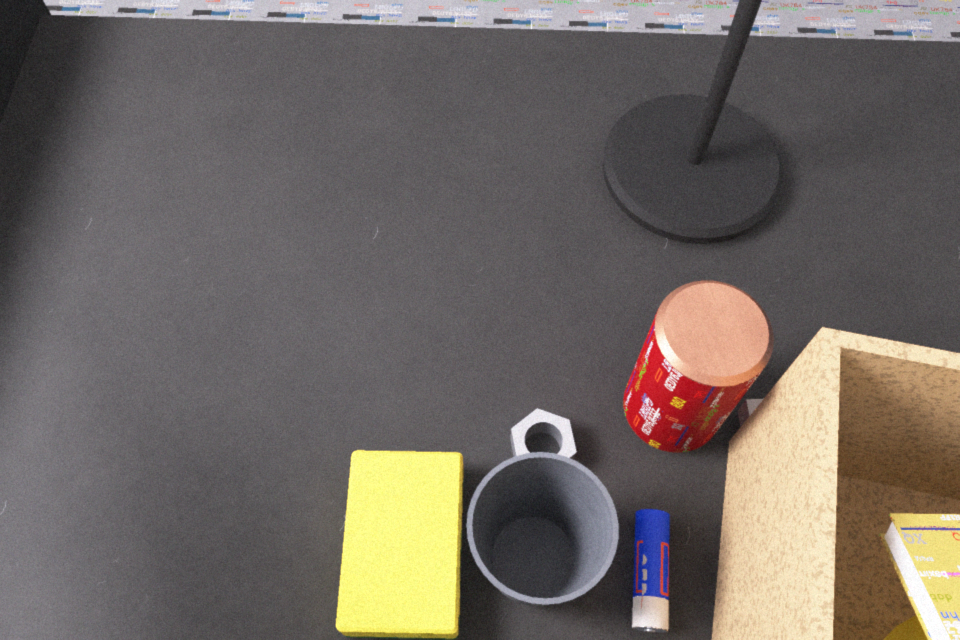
(1) Determine whether the cup or the can is closer to the camera.
Options: the can | the cup
Solution: the can
(2) Say how far the can seen at <696, 364> is from the sponge seen at <402, 546>.
Options: 363 millimeters | 202 millimeters
Solution: 202 millimeters
(3) 80 millimeters of clearance, enough for the can?
Options: No | Yes
Solution: Yes
